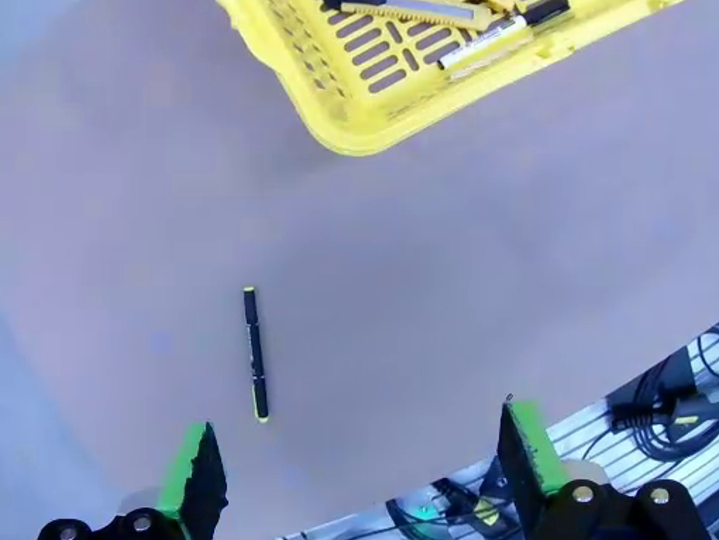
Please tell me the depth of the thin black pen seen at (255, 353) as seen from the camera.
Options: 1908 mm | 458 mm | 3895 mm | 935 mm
458 mm
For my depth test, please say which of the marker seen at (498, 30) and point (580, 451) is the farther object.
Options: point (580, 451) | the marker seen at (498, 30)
point (580, 451)
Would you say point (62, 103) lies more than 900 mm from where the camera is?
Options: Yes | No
No
